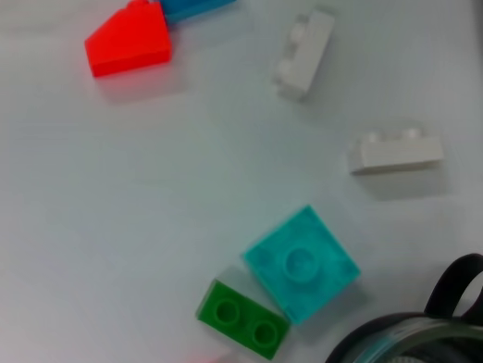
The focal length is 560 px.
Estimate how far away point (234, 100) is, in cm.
22.9
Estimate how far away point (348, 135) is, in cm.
23.1
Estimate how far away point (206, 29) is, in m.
0.233
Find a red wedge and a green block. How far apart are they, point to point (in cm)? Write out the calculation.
Red wedge: pixel (128, 40), depth: about 21.9 cm
Green block: pixel (243, 319), depth: about 20.7 cm
Offset in the image plane: about 11.4 cm
Depth offset = 21.9 - 20.7 = 1.2 cm
Straight-line distance = sqrt(offset in the image plane^2 + depth offset^2) = sqrt(11.4^2 + 1.2^2) = 11.5 cm
